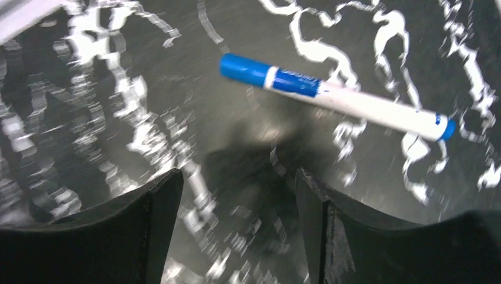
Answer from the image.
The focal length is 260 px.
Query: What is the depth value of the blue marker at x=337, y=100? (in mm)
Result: 162 millimetres
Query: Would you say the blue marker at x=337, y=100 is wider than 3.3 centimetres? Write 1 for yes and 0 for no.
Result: 0
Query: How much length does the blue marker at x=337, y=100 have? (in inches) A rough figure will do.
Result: 6 inches
